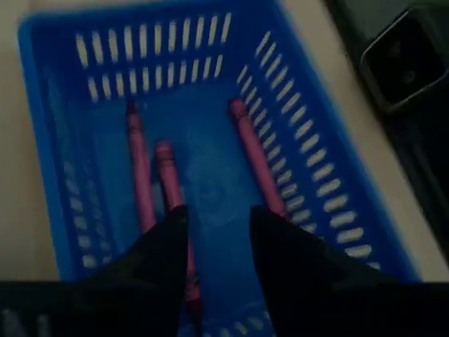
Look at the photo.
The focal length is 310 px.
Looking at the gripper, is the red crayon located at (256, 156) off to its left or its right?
Hmm, right.
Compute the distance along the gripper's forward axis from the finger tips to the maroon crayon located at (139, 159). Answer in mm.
Looks like 52mm.
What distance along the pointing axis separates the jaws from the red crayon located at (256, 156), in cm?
Estimated 6.2cm.
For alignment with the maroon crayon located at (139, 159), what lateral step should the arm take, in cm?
Roughly 3.9cm left for the maroon crayon located at (139, 159).
